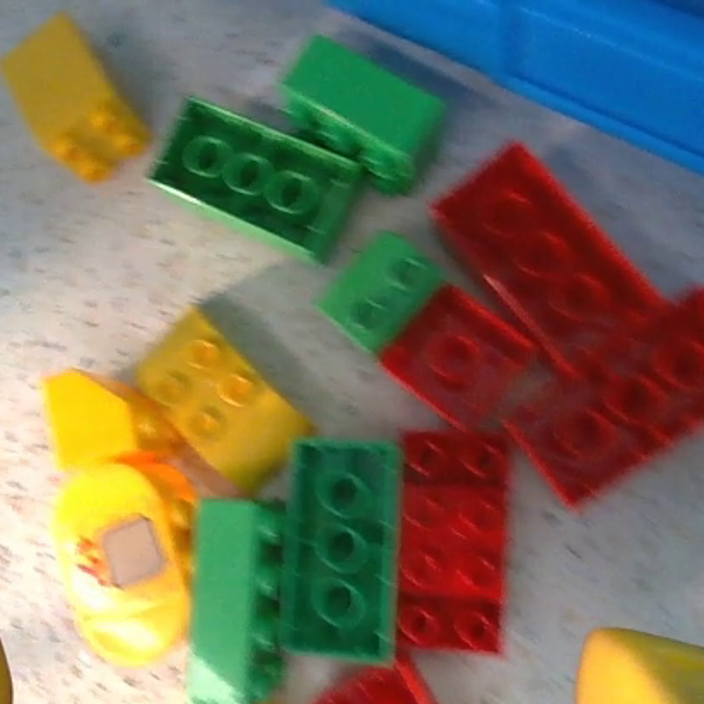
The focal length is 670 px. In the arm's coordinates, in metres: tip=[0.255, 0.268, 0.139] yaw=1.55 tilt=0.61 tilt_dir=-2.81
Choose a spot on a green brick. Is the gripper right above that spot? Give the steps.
Green brick: pixel (390, 281)
Where the gripper would land: (374, 574)
Offset right in the image ~ 0.008 m
Offset up in the image ~ 0.084 m
Image right, in the arm's axes = (cos(yaw), sin(yaw)) = (cos(1.55), sin(1.55)) = (0.021, 1.000)
Image up, in the arm's axes = (-sin(yaw), cos(yaw)) = (-1.000, 0.021)
Move = offset right * image right + offset up * image up = 0.008 * (0.021, 1.000) + 0.084 * (-1.000, 0.021) = (-0.084, 0.010) m
New position = tip + move = (0.255, 0.268) + (-0.084, 0.010) = (0.171, 0.278) m
Distance to move = sqrt((-0.084)**2 + 0.010**2) = 0.085 m
Lined up (within 0.02 m)? 0.085 >= 0.02, so no
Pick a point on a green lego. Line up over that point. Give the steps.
Green lego: pixel (257, 178)
Where the gripper would land: (374, 574)
Offset right in the image ~ -0.035 m
Offset up in the image ~ 0.126 m
Image right, in the arm's axes = (cos(yaw), sin(yaw)) = (cos(1.55), sin(1.55)) = (0.021, 1.000)
Image up, in the arm's axes = (-sin(yaw), cos(yaw)) = (-1.000, 0.021)
Move = offset right * image right + offset up * image up = -0.035 * (0.021, 1.000) + 0.126 * (-1.000, 0.021) = (-0.127, -0.032) m
New position = tip + move = (0.255, 0.268) + (-0.127, -0.032) = (0.128, 0.236) m
Distance to move = sqrt((-0.127)**2 + (-0.032)**2) = 0.131 m
Lined up before the move (within 0.02 m)? 0.131 >= 0.02, so no
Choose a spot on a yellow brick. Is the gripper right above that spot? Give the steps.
Yellow brick: pixel (70, 106)
Where the gripper would land: (374, 574)
Offset right in the image ~ -0.095 m
Offset up in the image ~ 0.152 m
Image right, in the arm's axes = (cos(yaw), sin(yaw)) = (cos(1.55), sin(1.55)) = (0.021, 1.000)
Image up, in the arm's axes = (-sin(yaw), cos(yaw)) = (-1.000, 0.021)
Move = offset right * image right + offset up * image up = -0.095 * (0.021, 1.000) + 0.152 * (-1.000, 0.021) = (-0.154, -0.092) m
New position = tip + move = (0.255, 0.268) + (-0.154, -0.092) = (0.101, 0.176) m
Distance to move = sqrt((-0.154)**2 + (-0.092)**2) = 0.179 m
Lined up (within 0.02 m)? 0.179 >= 0.02, so no
